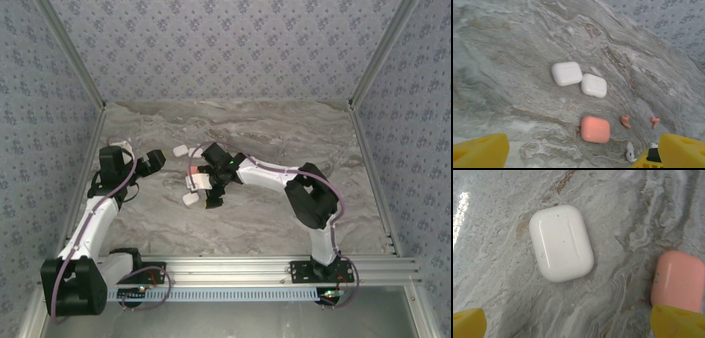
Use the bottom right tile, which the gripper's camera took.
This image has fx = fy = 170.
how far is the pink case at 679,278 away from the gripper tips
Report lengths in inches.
4.4 in.
